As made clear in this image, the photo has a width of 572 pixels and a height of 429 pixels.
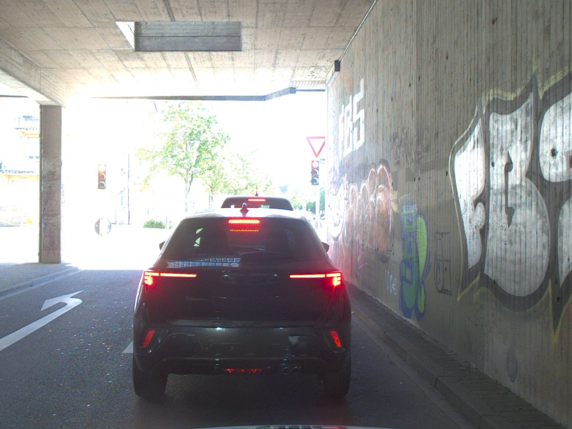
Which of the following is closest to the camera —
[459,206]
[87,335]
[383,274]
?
[459,206]

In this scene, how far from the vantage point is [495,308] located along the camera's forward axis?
17.2 feet

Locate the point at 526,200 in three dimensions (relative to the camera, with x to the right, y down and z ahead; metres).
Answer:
(1.92, -0.11, 4.65)

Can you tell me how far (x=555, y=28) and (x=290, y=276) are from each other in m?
2.59

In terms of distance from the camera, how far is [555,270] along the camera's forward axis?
426cm

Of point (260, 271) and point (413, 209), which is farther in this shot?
point (413, 209)

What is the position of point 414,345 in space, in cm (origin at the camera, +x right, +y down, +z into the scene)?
(142, 138, 642)

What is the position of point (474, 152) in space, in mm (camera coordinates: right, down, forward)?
(1853, -587, 5734)

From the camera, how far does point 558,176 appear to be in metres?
4.18

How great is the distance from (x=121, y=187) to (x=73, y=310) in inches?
2030

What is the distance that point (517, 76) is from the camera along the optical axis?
15.9 feet

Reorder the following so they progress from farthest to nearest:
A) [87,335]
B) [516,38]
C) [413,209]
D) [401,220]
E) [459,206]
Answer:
[401,220] → [413,209] → [87,335] → [459,206] → [516,38]

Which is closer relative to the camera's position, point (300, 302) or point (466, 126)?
point (300, 302)

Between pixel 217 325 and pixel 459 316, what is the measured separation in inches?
119

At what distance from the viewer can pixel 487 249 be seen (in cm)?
543

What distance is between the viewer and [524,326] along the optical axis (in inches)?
185

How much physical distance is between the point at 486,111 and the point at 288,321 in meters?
2.76

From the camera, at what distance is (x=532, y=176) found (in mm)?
4569

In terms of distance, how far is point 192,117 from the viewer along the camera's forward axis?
53587 mm

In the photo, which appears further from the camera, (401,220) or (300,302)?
(401,220)

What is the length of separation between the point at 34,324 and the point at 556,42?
684cm

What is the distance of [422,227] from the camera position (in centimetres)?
740

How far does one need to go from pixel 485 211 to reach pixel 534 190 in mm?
937
